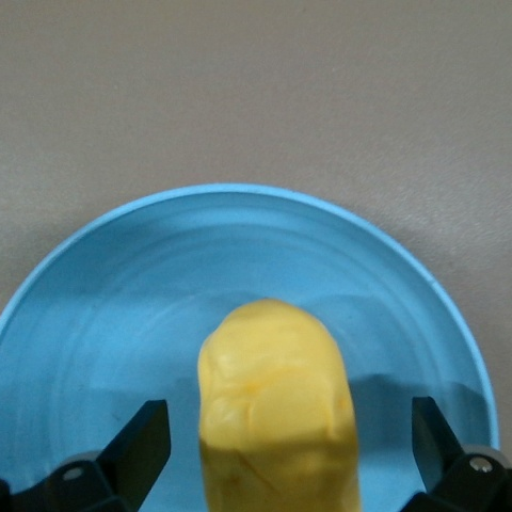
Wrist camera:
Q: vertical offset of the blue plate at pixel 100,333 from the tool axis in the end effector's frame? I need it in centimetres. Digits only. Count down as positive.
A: -2.8
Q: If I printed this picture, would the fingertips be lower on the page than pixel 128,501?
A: No.
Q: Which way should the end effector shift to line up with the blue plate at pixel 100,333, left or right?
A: left
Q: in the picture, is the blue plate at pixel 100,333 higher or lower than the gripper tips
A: Higher.
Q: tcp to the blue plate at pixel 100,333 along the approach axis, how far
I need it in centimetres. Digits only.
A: 0.7
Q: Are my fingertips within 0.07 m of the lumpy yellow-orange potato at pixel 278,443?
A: Yes.
